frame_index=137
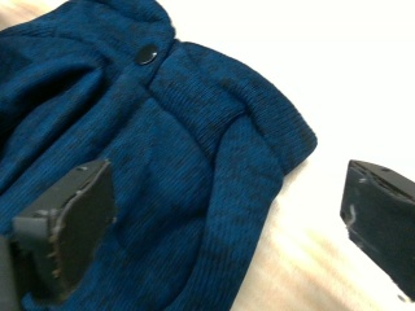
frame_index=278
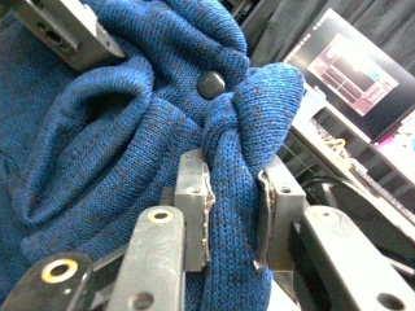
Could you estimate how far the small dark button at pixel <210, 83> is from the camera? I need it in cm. The camera is 13.2 cm from the small dark button at pixel <210, 83>.
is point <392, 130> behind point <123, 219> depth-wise yes
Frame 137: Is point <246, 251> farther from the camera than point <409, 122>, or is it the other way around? My answer is point <409, 122>.
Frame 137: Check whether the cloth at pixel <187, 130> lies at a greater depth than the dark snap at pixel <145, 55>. no
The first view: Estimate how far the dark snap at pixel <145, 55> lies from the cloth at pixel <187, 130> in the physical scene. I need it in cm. Close to 4.8 cm.
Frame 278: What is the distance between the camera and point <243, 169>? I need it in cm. Roughly 8.0 cm.
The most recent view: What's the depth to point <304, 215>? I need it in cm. It's about 6.8 cm away.
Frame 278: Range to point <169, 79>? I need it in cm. About 12.6 cm from the camera.
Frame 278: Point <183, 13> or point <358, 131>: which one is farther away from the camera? Farther: point <358, 131>
